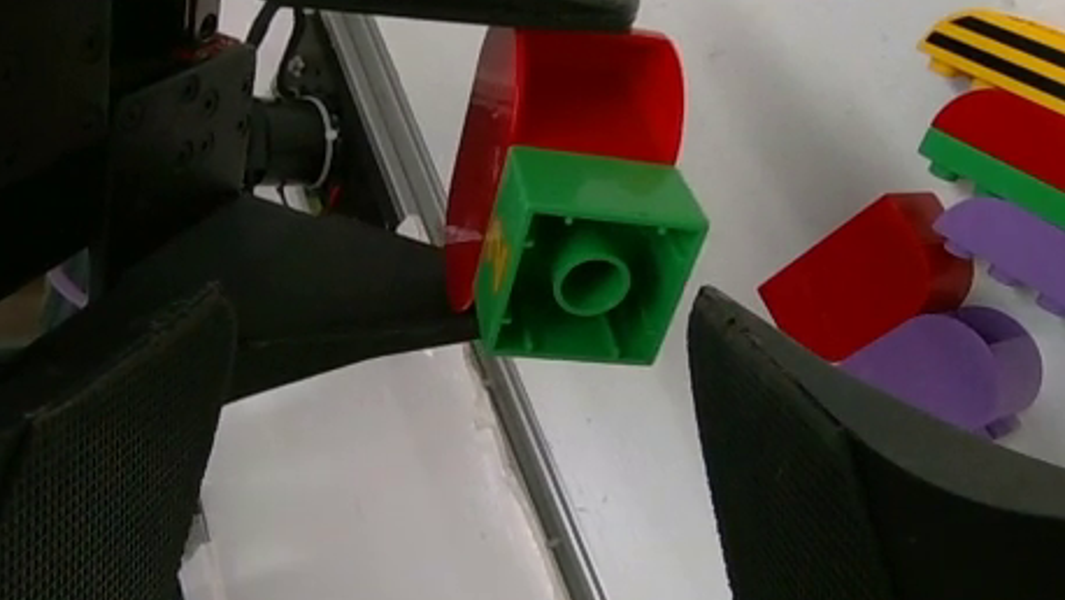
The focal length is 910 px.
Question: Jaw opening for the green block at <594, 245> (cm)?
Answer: ~3.5 cm

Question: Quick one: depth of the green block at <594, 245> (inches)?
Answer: ~5.9 in

